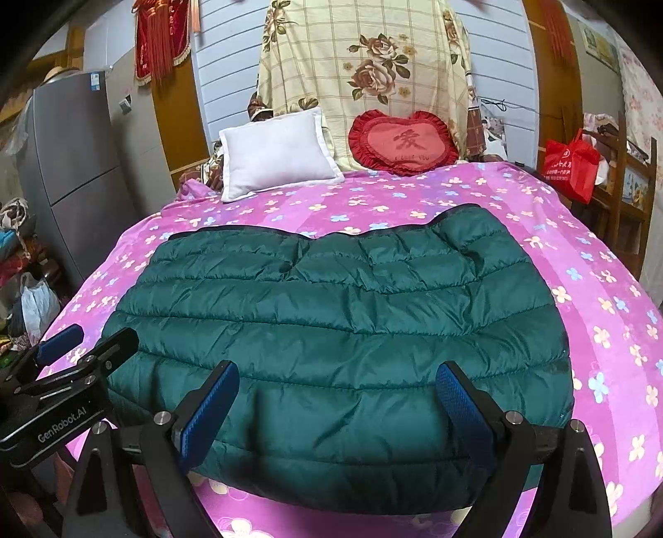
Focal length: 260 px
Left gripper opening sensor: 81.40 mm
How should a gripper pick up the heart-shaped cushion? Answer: Gently squeeze its padded body, avoiding the ruffle
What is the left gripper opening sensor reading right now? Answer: 81.40 mm
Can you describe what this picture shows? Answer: Two black gripper arms with blue pads reach toward a dark green quilted item spread on a bed with a pink floral sheet, with cushions and a grey fridge-like cabinet behind.
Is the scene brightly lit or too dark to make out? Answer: Brightly lit and clear
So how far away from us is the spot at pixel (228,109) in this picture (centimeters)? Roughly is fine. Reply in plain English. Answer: 101 centimetres.
